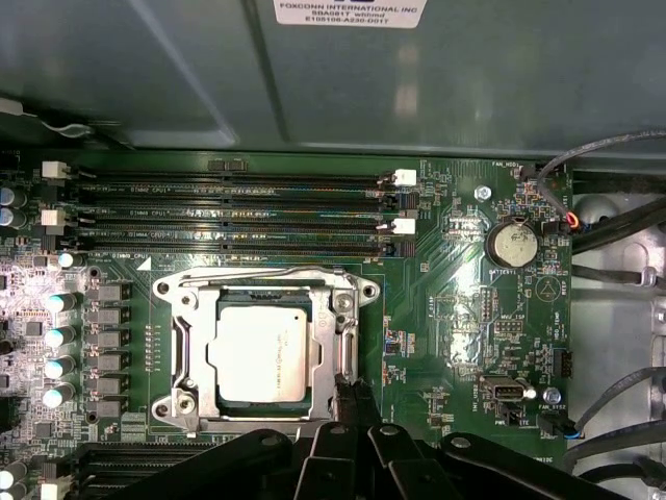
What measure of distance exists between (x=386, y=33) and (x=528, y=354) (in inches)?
6.38

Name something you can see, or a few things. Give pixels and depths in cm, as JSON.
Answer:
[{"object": "cpu cover", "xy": [343, 314], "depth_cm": 18.6}]

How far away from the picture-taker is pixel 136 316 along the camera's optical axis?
18.8 centimetres

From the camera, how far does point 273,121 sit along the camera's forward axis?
6.02 inches

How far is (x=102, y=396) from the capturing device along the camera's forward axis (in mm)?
187

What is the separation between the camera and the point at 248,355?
0.597ft

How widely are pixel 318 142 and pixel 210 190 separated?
54mm

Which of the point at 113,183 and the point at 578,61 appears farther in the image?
the point at 113,183

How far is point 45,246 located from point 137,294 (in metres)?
0.04

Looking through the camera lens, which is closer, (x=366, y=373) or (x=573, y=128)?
(x=573, y=128)

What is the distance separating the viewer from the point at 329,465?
88mm

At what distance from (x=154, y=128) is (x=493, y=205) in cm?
15.7

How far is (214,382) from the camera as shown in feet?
0.60

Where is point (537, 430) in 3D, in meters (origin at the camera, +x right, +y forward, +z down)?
(0.098, 0.194, 0.082)

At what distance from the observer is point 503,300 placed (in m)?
0.19

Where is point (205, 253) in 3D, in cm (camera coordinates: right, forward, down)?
(-5.7, 18.8, -0.2)

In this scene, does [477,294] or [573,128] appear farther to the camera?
[477,294]

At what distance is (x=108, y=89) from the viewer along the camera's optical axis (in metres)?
0.13
